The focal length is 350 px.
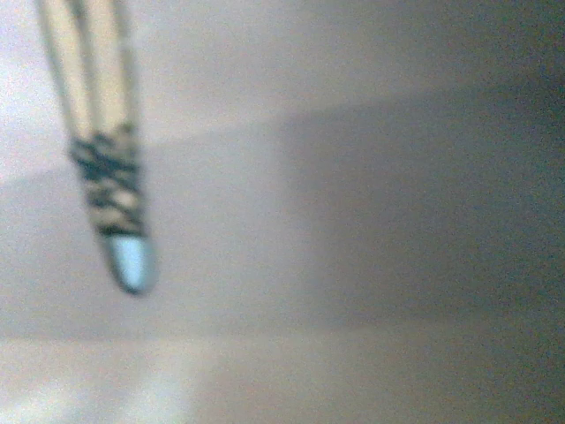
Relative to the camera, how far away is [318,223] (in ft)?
0.342

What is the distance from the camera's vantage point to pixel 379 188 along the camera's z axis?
0.096 meters

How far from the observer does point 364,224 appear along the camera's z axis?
0.099m

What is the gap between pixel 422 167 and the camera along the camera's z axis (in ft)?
0.300

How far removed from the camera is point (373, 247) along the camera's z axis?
9.9cm

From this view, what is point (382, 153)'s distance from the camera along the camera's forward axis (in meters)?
0.094

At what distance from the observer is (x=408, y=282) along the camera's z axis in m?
0.097

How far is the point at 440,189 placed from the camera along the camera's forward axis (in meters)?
0.091
